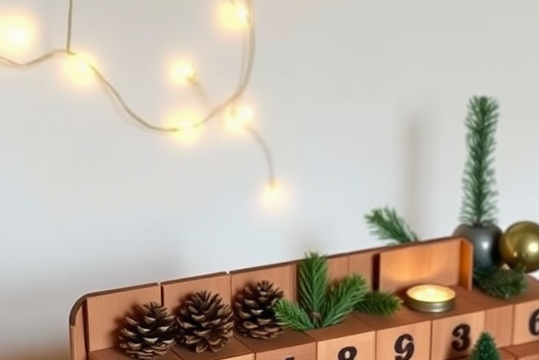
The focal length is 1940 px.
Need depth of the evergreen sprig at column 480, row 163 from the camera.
Approx. 147.6 centimeters
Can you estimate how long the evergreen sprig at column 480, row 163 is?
Approx. 9.6 centimeters
